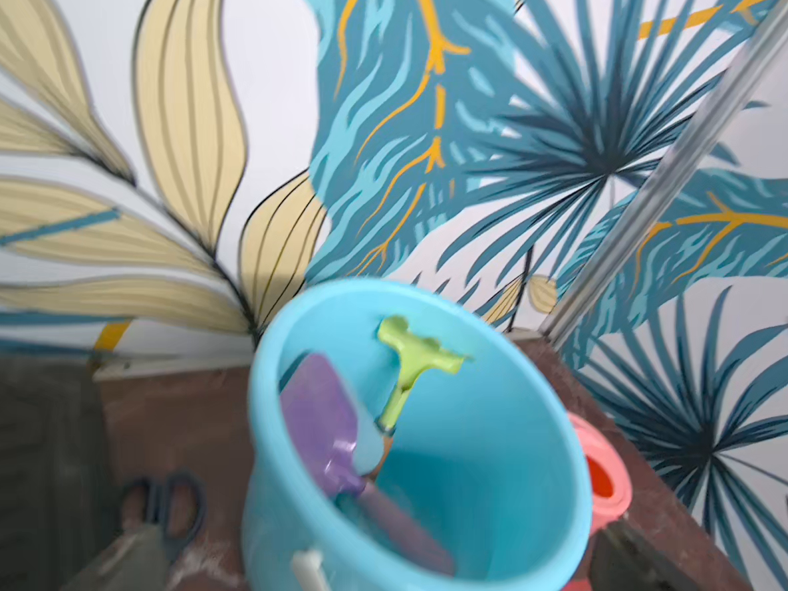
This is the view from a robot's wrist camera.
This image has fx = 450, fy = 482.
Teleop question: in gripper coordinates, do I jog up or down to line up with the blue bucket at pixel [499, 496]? down
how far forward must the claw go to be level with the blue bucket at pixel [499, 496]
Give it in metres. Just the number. 0.166
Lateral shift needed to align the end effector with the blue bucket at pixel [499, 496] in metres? right 0.090
